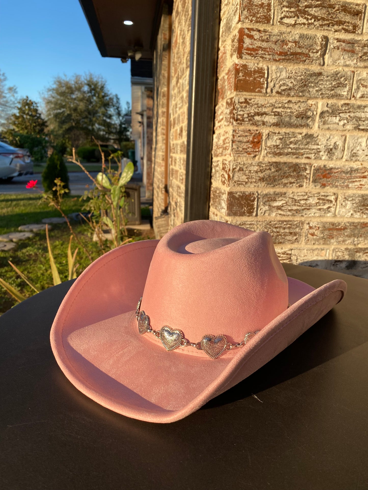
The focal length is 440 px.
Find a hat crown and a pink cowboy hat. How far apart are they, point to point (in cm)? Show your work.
Hat crown: at (214, 281), depth ≈ 51.8 cm
Pink cowboy hat: at (180, 318), depth ≈ 53.2 cm
Difference in the image plane ≈ 6.2 cm
Depth difference = 53.2 − 51.8 = 1.4 cm
Total distance = √(difference in the image plane² + depth difference²) = √(6.2² + 1.4²) = 6.4 cm
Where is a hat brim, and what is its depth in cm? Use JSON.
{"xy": [146, 362], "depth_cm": 51.6}
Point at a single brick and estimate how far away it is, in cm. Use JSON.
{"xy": [280, 46], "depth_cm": 85.4}
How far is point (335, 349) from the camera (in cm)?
57.4
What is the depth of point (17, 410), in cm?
46.0
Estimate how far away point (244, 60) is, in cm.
84.9
